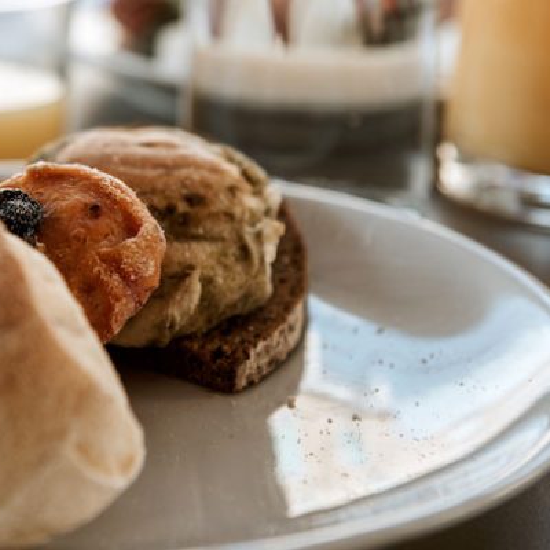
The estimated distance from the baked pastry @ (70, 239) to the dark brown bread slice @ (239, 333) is 6.3 centimetres.
